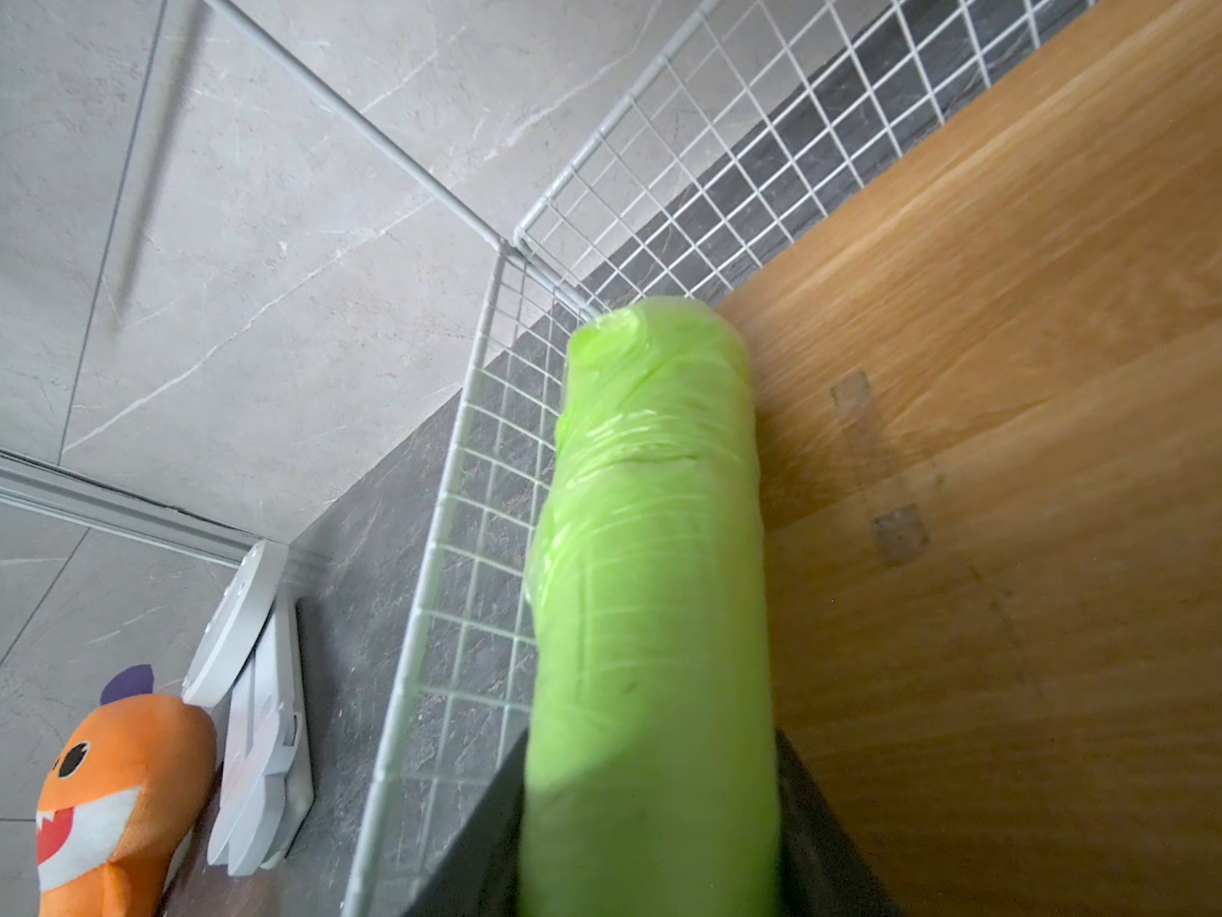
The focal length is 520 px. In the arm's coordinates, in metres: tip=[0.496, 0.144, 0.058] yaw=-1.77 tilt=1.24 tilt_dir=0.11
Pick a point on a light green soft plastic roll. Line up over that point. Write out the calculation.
Light green soft plastic roll: at (649, 771)
Going straight down, the gripper lands at: (663, 751)
Offset right in the picture ~ 0.019 m (measured parallel to the ground, though from here the point appears left of the landing spot)
Offset up in the picture ~ -0.007 m
Picture right, in the arm's axes = (cos(yaw), sin(yaw)) = (cos(-1.77), sin(-1.77)) = (-0.198, -0.980)
Picture up, in the arm's axes = (-sin(yaw), cos(yaw)) = (0.980, -0.198)
Move = offset right * picture right + offset up * picture up = 0.019 * (-0.198, -0.980) + (-0.007) * (0.980, -0.198) = (-0.011, -0.017) m
Target = tip + move = (0.496, 0.144) + (-0.011, -0.017) = (0.485, 0.127) m
Length of the move = sqrt((-0.011)**2 + (-0.017)**2) = 0.02025 m
Lined up before the move (within 0.02 m)? 0.02025 >= 0.02, so no
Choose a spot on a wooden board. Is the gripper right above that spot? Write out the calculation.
Wooden board: at (1090, 348)
Going straight down, the gripper lands at: (663, 751)
Offset right in the picture ~ 0.088 m
Offset up in the picture ~ 0.060 m
Picture right, in the arm's axes = (cos(yaw), sin(yaw)) = (cos(-1.77), sin(-1.77)) = (-0.198, -0.980)
Picture up, in the arm's axes = (-sin(yaw), cos(yaw)) = (0.980, -0.198)
Move = offset right * picture right + offset up * picture up = 0.088 * (-0.198, -0.980) + 0.060 * (0.980, -0.198) = (0.041, -0.098) m
Target = tip + move = (0.496, 0.144) + (0.041, -0.098) = (0.537, 0.046) m
Length of the move = sqrt(0.041**2 + (-0.098)**2) = 0.106 m
Lined up (within 0.02 m)? 0.106 >= 0.02, so no
